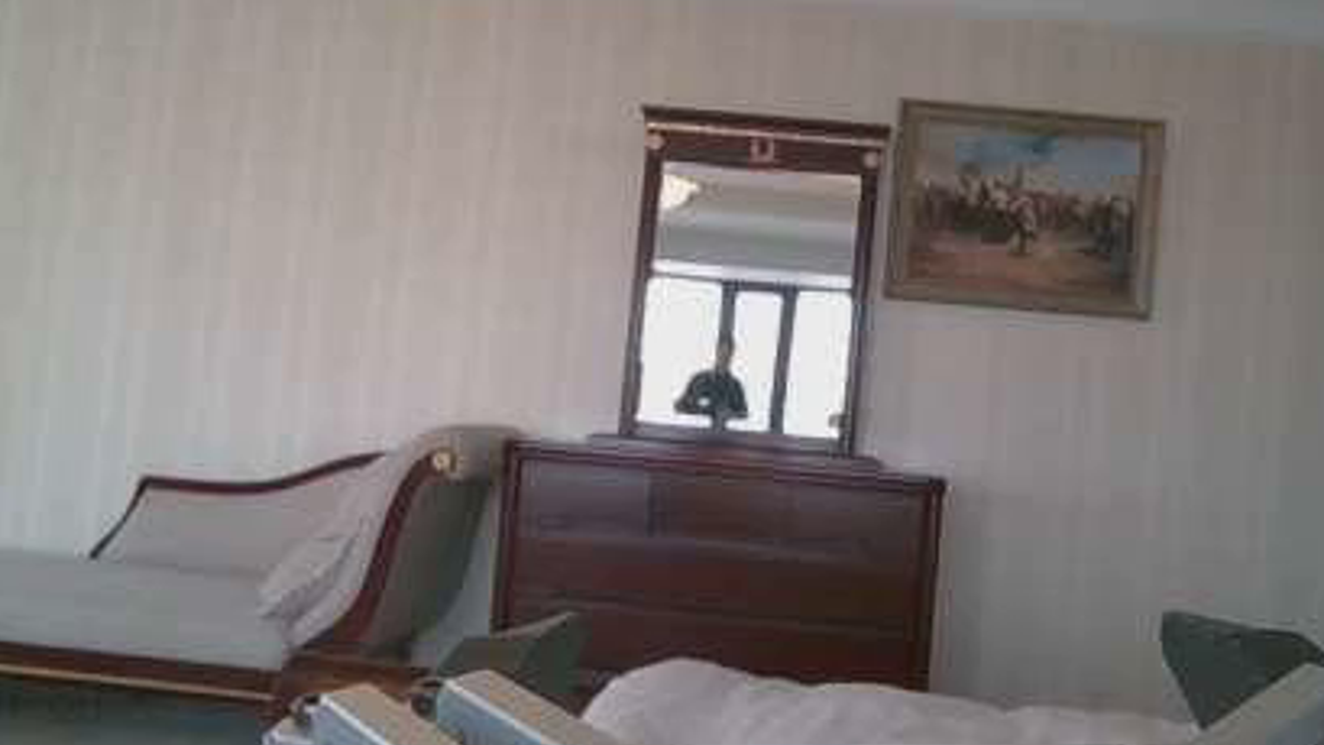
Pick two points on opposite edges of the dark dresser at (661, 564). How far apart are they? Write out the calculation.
Actual span ≈ 111.6 cm
Edges: (499, 555), (932, 579)
Span in pixels = √((932 − 499)² + (579 − 555)²) = 434 px
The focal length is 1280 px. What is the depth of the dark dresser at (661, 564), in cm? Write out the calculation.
Depth = focal length × actual span ÷ span in pixels = 1280 × 111.6 ÷ 434 = 329.1 cm
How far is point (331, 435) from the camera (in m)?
3.744
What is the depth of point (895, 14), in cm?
382.9
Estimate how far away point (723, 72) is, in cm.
381.8
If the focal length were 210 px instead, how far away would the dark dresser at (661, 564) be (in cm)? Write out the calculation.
Depth = focal length × actual span ÷ span in pixels = 210 × 111.6 ÷ 434 = 54.0 cm
